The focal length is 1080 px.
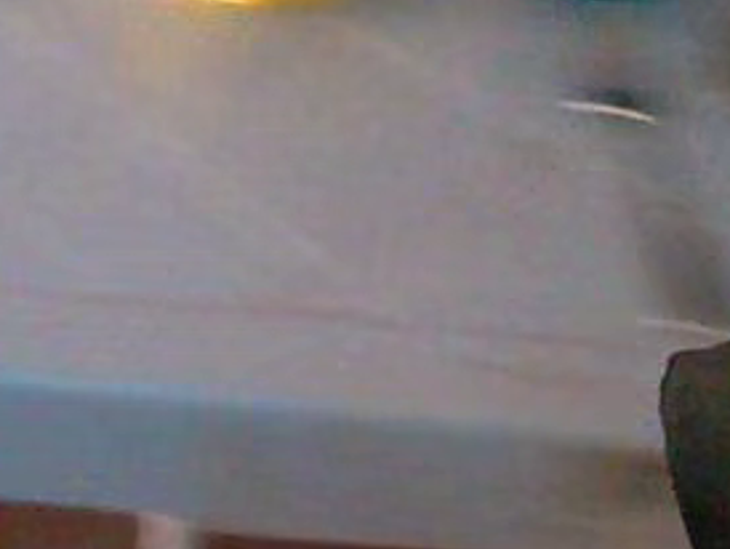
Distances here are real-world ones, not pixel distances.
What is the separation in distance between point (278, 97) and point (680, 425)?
261 mm

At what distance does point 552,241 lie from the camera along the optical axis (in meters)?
0.277

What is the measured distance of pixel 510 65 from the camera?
1.245 ft

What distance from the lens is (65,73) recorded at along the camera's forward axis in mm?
356

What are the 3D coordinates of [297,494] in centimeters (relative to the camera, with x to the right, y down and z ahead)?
(-1.4, 4.4, 21.6)

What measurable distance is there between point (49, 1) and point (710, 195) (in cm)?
25.9

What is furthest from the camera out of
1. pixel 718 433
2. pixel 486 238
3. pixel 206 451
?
pixel 486 238

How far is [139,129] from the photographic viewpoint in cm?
32.3

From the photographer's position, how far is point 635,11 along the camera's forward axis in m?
0.424

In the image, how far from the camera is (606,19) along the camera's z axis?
0.419 m

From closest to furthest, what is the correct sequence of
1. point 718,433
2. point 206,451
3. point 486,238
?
point 718,433, point 206,451, point 486,238

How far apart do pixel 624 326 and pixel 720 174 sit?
0.293 feet

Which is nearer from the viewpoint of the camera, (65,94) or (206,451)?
(206,451)

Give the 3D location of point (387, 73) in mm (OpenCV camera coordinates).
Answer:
(7, -68, 368)

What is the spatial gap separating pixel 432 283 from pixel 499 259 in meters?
0.021

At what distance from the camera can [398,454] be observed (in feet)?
0.692

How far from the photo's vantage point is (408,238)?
27.5 cm

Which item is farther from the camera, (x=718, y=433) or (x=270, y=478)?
(x=270, y=478)

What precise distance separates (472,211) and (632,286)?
48mm

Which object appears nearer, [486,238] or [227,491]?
[227,491]

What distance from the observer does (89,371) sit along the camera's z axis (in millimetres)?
218

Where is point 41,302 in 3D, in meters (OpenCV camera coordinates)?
(-0.074, 0.006, 0.240)

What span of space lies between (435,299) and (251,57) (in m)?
0.159
